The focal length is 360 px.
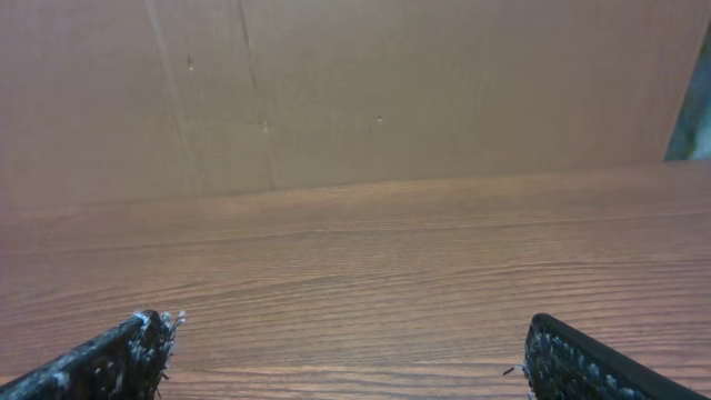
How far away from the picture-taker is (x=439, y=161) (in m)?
0.618

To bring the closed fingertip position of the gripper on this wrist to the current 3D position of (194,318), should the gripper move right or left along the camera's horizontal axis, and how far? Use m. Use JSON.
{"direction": "left", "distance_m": 0.162}

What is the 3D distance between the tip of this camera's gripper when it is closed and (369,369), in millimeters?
226

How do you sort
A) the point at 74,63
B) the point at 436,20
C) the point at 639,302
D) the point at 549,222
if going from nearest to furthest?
the point at 639,302 < the point at 549,222 < the point at 436,20 < the point at 74,63

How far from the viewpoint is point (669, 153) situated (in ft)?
1.967

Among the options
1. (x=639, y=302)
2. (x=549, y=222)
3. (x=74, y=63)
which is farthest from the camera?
(x=74, y=63)

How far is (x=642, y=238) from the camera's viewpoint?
1.357 ft

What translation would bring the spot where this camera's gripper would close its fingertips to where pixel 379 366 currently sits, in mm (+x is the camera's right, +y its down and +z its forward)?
(22, 104, 202)

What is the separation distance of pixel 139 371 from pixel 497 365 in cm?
27.9

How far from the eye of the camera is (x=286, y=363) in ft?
1.008

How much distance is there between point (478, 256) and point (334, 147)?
0.307 meters

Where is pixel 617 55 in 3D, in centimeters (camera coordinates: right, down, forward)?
(39.7, -21.5, 53.5)

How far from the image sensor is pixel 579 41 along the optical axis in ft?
1.737

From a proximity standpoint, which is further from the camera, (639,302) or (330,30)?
(330,30)

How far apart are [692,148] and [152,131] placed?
2.988 ft

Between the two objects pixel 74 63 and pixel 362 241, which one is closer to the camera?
pixel 362 241

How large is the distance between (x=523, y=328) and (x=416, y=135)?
0.362 metres

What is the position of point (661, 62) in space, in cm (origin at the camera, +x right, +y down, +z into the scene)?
(46.6, -20.4, 53.9)

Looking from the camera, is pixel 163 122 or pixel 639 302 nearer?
pixel 639 302

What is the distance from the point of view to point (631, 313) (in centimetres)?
31.8

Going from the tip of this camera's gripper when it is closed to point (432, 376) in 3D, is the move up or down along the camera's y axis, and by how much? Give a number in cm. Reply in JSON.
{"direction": "down", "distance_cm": 10.6}

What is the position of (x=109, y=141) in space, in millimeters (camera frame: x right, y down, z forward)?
(-427, -99, 627)

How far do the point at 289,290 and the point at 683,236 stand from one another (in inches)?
17.84

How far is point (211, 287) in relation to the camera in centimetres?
41.3

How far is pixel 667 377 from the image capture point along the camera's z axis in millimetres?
264

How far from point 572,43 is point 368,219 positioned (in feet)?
1.315

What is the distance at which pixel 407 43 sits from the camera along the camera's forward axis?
0.540 metres
